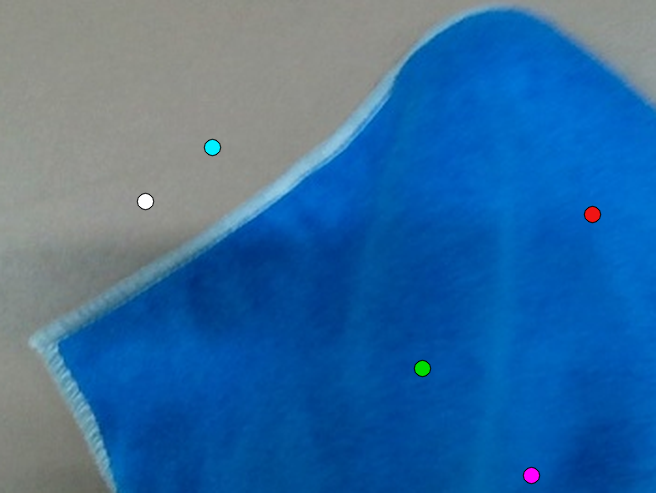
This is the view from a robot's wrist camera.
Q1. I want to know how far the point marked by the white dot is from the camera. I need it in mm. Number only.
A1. 233

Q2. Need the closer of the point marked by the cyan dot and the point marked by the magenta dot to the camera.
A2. point marked by the magenta dot

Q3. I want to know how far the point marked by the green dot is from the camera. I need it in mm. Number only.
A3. 198

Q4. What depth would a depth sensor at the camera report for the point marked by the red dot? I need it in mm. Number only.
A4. 200

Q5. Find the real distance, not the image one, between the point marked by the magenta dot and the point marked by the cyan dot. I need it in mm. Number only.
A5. 136

